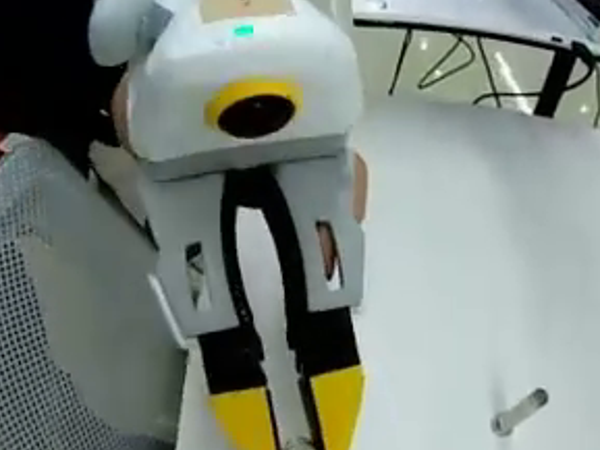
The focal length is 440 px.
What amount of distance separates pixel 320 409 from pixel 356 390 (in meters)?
0.015

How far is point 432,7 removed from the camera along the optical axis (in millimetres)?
381

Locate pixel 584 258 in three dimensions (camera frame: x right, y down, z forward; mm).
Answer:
(266, 20, 351)

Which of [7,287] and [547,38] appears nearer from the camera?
[7,287]

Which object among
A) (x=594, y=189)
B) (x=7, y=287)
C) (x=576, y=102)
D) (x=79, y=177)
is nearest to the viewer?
(x=7, y=287)

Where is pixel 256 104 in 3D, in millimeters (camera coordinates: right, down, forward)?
(-12, -33, 116)

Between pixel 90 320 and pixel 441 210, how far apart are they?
0.985 ft

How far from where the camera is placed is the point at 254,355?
0.150 meters

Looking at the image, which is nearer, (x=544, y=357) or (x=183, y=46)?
(x=183, y=46)

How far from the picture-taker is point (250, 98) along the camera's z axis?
4.43 inches

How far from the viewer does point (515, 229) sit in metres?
0.371

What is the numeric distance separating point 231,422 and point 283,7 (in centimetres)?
13.3

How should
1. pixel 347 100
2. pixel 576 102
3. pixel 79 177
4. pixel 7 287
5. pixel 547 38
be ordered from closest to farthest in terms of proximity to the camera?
pixel 347 100 → pixel 7 287 → pixel 79 177 → pixel 547 38 → pixel 576 102

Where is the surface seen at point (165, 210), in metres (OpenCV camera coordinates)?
(-0.048, -0.006, 0.154)

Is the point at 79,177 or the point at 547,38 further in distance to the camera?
the point at 547,38

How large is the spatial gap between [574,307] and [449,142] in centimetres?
22.0

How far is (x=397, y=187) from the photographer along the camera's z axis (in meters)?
0.403

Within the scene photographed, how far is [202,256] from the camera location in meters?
0.155

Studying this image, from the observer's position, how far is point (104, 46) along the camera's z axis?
0.116 metres

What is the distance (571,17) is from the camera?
36.8 cm

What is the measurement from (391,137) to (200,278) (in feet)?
1.139

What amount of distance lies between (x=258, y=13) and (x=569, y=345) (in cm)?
32.5

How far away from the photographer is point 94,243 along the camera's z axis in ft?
0.827
